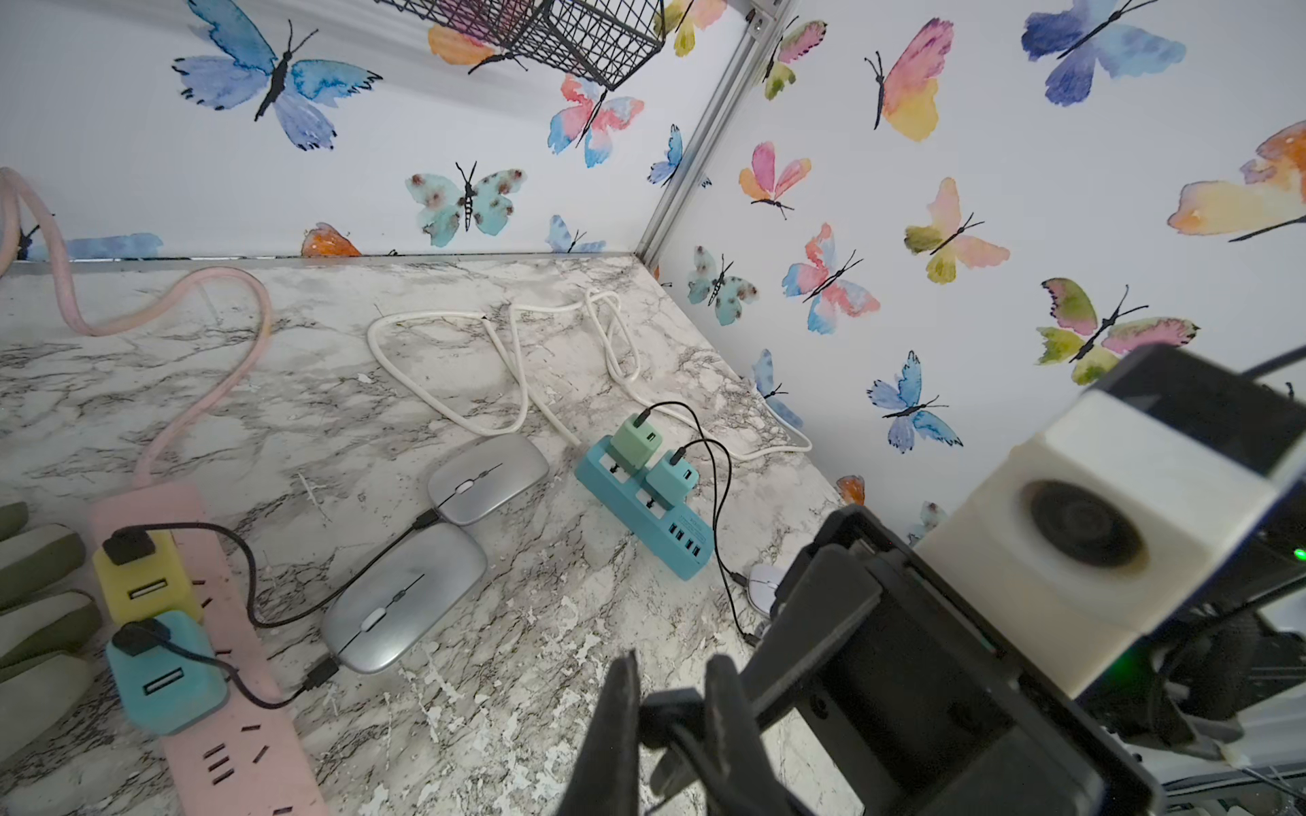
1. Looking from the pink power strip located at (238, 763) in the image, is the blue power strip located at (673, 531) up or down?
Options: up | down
up
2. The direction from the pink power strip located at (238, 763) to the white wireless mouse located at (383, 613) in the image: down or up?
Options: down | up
up
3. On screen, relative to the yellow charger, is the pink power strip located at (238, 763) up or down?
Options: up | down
down
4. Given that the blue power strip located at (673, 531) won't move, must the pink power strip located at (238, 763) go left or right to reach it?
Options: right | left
right
